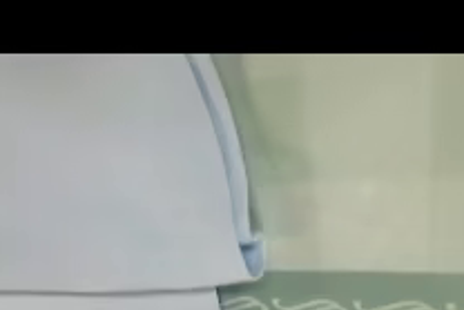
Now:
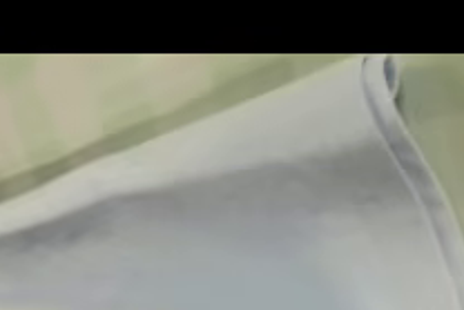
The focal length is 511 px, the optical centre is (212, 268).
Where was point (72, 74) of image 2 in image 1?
out of view
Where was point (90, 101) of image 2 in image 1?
out of view
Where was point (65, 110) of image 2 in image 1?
out of view
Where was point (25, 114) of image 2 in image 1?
out of view
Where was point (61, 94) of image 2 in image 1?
out of view
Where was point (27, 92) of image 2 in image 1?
out of view
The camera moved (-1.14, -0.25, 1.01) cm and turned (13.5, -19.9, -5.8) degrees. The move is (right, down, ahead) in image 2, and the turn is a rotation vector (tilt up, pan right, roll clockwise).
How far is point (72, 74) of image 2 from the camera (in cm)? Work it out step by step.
Same point in image 1: out of view, so can't triangulate
Depth by eye ≈ 27.5 cm
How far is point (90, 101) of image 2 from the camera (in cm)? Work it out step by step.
Same point in image 1: out of view, so can't triangulate
Depth by eye ≈ 27.4 cm
